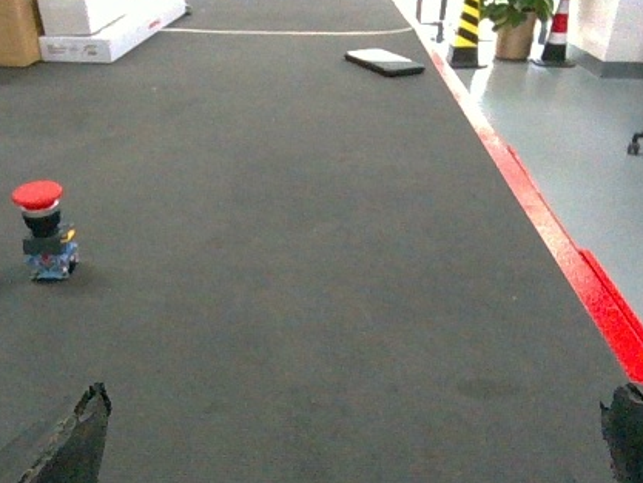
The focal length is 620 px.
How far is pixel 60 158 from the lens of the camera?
30.32 inches

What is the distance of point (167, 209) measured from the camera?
652 mm

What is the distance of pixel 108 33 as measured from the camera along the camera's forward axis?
3.958 feet

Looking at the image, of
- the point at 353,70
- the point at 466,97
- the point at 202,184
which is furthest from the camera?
the point at 353,70

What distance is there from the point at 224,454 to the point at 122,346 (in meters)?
0.13

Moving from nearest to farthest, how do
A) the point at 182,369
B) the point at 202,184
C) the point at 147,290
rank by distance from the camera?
the point at 182,369 → the point at 147,290 → the point at 202,184

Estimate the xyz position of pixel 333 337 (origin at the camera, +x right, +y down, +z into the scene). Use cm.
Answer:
(0.9, 7.3, 46.8)

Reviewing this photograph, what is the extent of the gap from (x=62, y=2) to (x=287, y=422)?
1.05 meters

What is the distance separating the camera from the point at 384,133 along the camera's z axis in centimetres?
88.1

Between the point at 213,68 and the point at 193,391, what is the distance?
873 millimetres

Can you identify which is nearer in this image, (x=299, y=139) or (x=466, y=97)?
(x=299, y=139)

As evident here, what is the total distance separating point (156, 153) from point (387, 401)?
1.684 ft

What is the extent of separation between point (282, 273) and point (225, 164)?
271 millimetres

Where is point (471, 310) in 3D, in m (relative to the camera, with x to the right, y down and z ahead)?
(0.121, 0.057, 0.507)

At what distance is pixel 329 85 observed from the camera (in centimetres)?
107.4

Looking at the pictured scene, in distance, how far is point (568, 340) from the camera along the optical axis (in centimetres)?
47.5

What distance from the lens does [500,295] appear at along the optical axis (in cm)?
52.8

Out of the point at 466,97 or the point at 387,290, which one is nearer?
the point at 387,290

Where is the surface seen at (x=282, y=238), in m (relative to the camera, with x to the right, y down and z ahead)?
(-0.039, -0.003, 0.604)

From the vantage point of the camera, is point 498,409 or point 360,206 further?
point 360,206

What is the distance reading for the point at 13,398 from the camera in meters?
0.40

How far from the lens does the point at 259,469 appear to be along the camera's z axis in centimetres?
35.6
